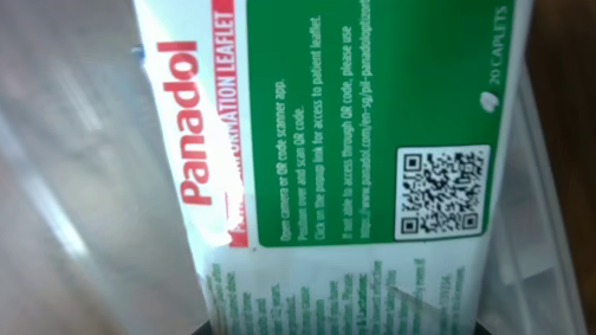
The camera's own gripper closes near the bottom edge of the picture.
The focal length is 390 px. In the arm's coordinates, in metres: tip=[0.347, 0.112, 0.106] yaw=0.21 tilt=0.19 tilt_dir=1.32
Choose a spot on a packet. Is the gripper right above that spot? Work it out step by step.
Packet: at (335, 82)
Where the gripper would land: (325, 196)
Gap right in the image ~ -0.003 m
Gap up in the image ~ 0.058 m
Image right, in the arm's axes = (cos(yaw), sin(yaw)) = (cos(0.21), sin(0.21)) = (0.978, 0.208)
Image up, in the arm's axes = (-sin(yaw), cos(yaw)) = (-0.208, 0.978)
Move = gap right * image right + gap up * image up = -0.003 * (0.978, 0.208) + 0.058 * (-0.208, 0.978) = (-0.015, 0.056) m
New position = tip + move = (0.347, 0.112) + (-0.015, 0.056) = (0.332, 0.168) m
Length of the move = sqrt((-0.015)**2 + 0.056**2) = 0.058 m
Lined up (within 0.02 m)? 0.058 >= 0.02, so no
